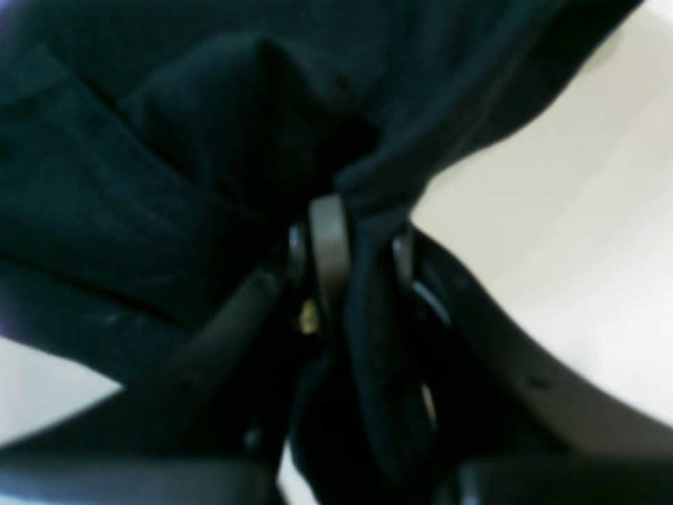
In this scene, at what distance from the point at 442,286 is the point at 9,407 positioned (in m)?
0.207

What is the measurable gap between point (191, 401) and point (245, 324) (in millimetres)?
21

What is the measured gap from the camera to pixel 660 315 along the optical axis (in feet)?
0.320

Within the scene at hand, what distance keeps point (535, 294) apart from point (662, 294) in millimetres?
32

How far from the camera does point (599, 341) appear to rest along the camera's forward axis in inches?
4.04

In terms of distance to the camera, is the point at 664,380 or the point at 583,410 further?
the point at 664,380

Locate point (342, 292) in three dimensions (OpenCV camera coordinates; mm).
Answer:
(2, 10, 96)

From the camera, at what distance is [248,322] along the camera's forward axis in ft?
0.245

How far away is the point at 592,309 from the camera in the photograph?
103mm

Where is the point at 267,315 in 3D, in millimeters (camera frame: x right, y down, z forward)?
(-13, 12, 77)

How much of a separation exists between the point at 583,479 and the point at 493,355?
0.027m

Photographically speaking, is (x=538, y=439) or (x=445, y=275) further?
(x=445, y=275)

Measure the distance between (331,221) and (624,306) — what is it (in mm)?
84

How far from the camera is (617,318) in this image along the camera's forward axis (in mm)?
101

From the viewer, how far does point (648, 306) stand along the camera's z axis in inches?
3.88

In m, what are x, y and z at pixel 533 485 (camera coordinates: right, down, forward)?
(0.019, 0.022, 0.035)

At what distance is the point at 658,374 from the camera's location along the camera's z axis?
0.098 m

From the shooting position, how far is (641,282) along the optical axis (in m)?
0.099

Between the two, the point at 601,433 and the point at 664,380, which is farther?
the point at 664,380

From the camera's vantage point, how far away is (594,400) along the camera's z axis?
2.00 inches

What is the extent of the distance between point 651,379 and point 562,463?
0.091 metres
